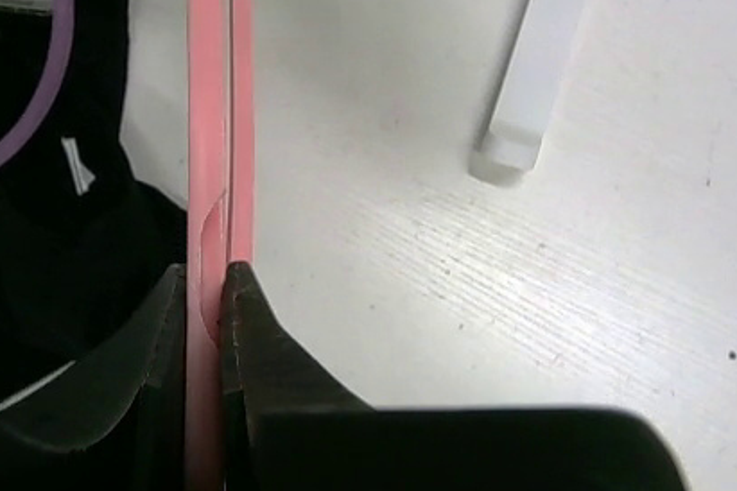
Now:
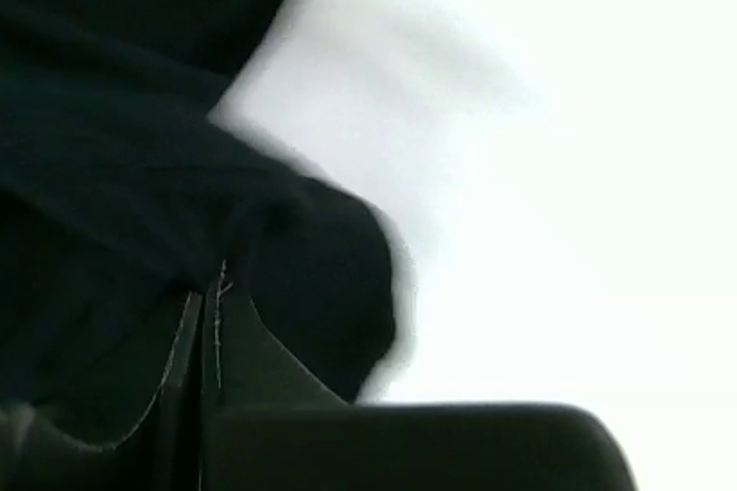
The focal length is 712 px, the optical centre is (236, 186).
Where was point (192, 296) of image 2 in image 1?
on the gripper
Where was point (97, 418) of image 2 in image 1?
on the gripper
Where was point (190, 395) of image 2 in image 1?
on the gripper
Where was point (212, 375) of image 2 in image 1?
on the gripper
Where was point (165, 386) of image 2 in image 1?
on the gripper
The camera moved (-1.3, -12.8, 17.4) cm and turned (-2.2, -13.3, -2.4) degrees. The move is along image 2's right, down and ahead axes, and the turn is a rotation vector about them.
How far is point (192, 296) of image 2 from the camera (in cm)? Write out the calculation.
In image 1: it moves with the camera, so can't triangulate
Depth by eye ≈ 12.1 cm
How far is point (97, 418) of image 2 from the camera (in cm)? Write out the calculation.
In image 1: it moves with the camera, so can't triangulate
Depth by eye ≈ 7.2 cm
